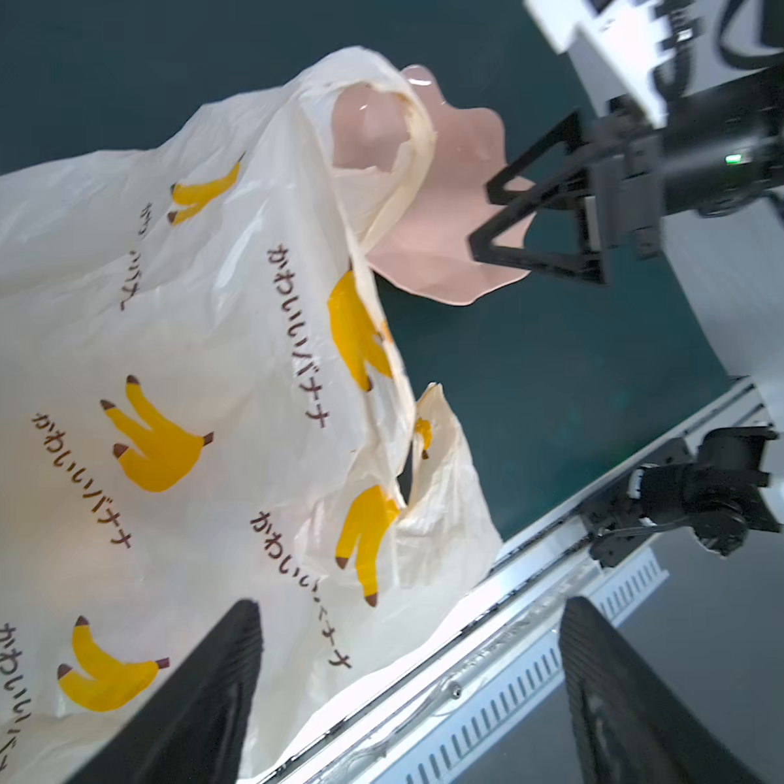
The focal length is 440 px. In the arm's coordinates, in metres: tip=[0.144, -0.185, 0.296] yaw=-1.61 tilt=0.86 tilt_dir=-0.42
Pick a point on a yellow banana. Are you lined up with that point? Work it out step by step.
Yellow banana: at (118, 681)
Spot straight below the gripper: (270, 560)
Offset right in the image ≈ -0.079 m
Offset up in the image ≈ -0.048 m
Image right, in the arm's axes = (cos(yaw), sin(yaw)) = (cos(-1.61), sin(-1.61)) = (-0.039, -0.999)
Image up, in the arm's axes = (-sin(yaw), cos(yaw)) = (0.999, -0.039)
Move = offset right * image right + offset up * image up = -0.079 * (-0.039, -0.999) + (-0.048) * (0.999, -0.039) = (-0.045, 0.081) m
Target = tip + move = (0.144, -0.185) + (-0.045, 0.081) = (0.099, -0.104) m
Length of the move = sqrt((-0.045)^2 + 0.081^2) = 0.093 m
Lined up (within 0.02 m)? 0.093 >= 0.02, so no
